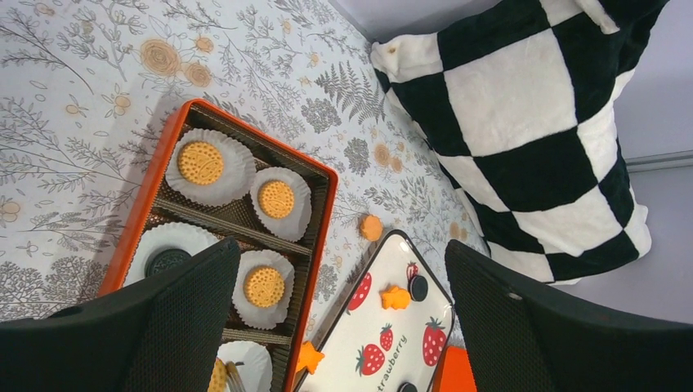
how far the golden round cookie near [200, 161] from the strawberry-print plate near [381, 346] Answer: 39.6 cm
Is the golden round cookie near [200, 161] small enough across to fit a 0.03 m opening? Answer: no
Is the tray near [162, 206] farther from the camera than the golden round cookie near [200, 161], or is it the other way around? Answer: the golden round cookie
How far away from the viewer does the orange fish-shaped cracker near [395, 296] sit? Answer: 57.2 cm
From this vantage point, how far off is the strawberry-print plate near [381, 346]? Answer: 56.3 cm
